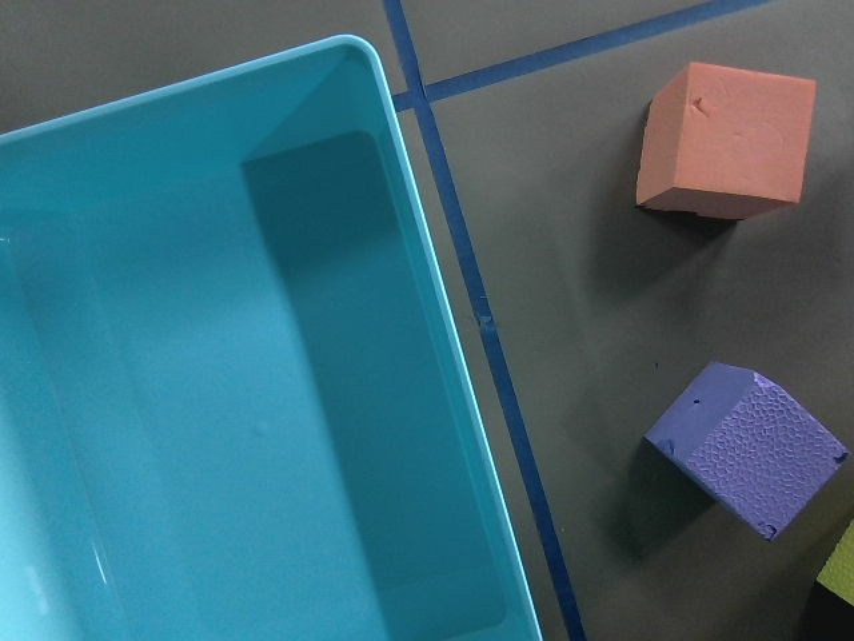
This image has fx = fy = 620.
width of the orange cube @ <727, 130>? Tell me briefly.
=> Around 8.1 centimetres across.
